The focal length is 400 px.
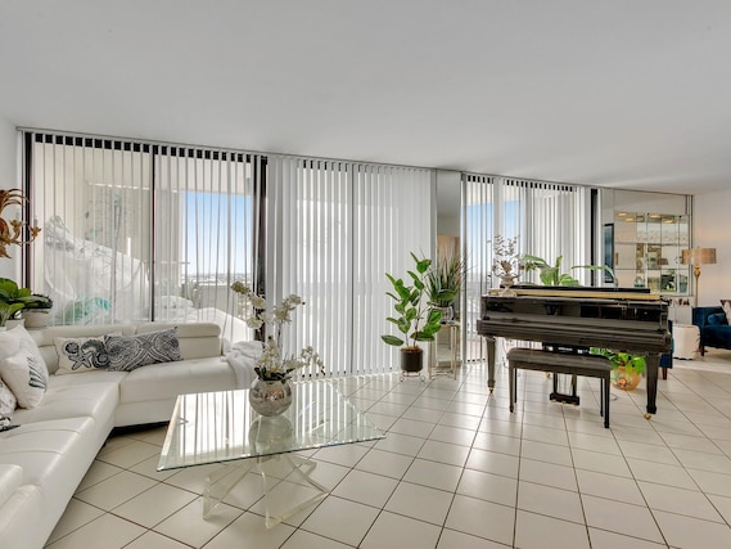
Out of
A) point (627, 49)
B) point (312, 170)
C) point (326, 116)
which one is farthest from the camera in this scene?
point (312, 170)

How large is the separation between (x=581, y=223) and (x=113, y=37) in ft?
20.0

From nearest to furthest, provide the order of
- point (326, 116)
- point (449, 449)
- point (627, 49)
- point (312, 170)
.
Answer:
point (627, 49), point (449, 449), point (326, 116), point (312, 170)

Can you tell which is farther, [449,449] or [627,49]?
[449,449]

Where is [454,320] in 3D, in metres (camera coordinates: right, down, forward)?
(1.09, 0.57, 5.00)

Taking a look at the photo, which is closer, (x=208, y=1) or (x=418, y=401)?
(x=208, y=1)

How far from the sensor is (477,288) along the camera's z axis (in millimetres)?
5393

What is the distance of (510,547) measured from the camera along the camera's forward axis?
1.83 metres

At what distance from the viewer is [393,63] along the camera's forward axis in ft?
8.10

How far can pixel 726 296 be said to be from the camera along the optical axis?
6477 mm

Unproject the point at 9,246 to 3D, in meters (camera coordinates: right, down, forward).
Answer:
(-3.17, -0.25, 3.47)

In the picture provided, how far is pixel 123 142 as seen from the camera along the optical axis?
152 inches

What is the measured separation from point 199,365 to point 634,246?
21.7 ft

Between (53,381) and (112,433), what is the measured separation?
0.58 metres

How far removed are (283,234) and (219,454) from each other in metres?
2.92

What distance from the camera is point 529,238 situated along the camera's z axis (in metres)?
5.70

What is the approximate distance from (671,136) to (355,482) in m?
4.12

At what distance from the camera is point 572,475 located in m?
2.49

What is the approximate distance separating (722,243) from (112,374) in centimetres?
846

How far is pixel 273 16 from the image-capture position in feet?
6.56

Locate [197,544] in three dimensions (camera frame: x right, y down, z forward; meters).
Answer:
(-0.77, 1.23, 1.80)

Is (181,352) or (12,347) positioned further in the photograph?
(181,352)

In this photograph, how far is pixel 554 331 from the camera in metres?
3.65
